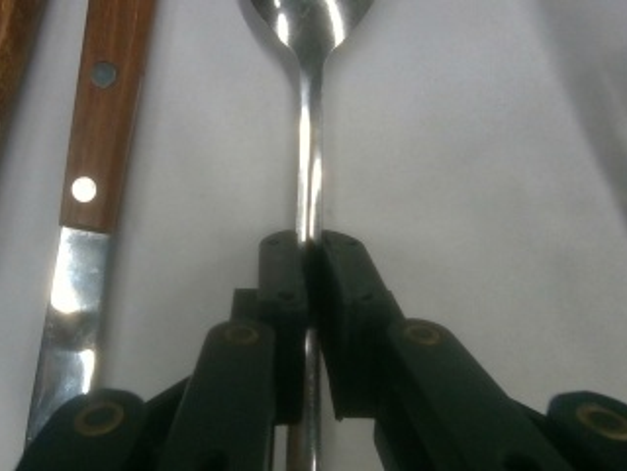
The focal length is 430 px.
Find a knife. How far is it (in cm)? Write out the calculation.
Pixel: (118, 20)
Opposite edges: (61, 217), (115, 225)
Size in pixels = sqrt((115 - 61)**2 + (225 - 217)**2) = 55 px
Physical size ~ 1.3 cm
Distance from the camera = focal length * physical size / size in pixels = 430 * 1.3 / 55 = 10.2 cm
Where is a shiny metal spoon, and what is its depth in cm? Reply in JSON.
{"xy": [312, 24], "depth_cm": 9.1}
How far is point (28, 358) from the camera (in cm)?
11.2
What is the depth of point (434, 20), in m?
0.106
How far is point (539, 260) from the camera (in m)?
0.110
